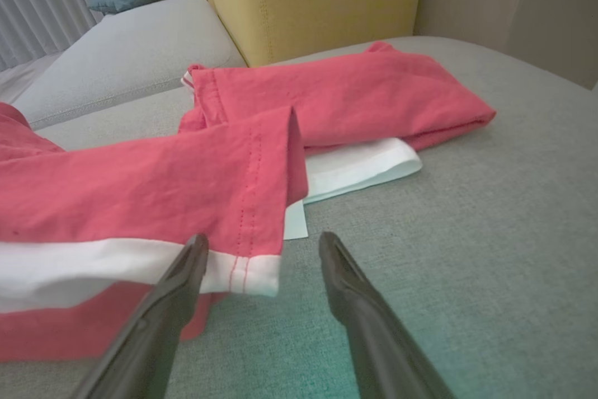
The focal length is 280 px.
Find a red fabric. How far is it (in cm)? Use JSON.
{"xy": [374, 94], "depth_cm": 19.4}
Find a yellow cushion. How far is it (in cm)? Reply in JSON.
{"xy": [282, 27], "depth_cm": 46.5}
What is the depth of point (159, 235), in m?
0.11
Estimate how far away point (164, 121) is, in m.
0.28
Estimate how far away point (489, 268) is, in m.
0.13
